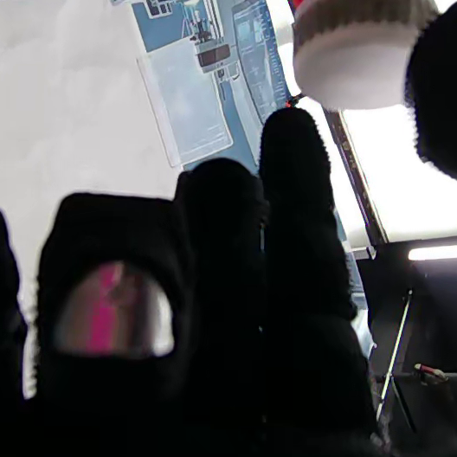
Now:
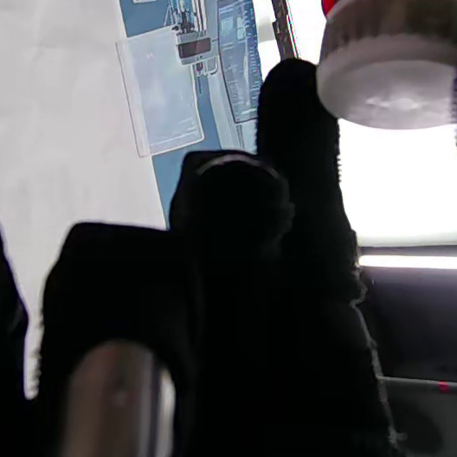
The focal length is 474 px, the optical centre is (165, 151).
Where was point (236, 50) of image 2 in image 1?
[256, 53]
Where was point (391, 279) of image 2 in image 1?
[442, 271]
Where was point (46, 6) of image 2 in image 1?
[66, 31]
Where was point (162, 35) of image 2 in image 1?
[181, 46]
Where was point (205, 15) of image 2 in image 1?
[221, 22]
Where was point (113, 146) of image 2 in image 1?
[144, 159]
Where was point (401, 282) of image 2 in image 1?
[455, 273]
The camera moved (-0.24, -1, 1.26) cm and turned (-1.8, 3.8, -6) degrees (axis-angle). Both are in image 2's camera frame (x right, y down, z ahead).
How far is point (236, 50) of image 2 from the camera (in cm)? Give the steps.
In image 1: (256, 53)
Lens distortion: small
Without the rotation = (256, 53) rotated by (1.8, -3.8, 6) degrees = (235, 47)
Disparity in y = 47 − 50 = -3 px, too small to triangulate
Depth ≈ 119.5 cm
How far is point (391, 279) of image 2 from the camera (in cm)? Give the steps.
In image 1: (442, 271)
Lens distortion: small
Without the rotation = (442, 271) rotated by (1.8, -3.8, 6) degrees = (387, 277)
Disparity in x = 387 − 391 = -4 px, too small to triangulate
Depth ≈ 296.5 cm
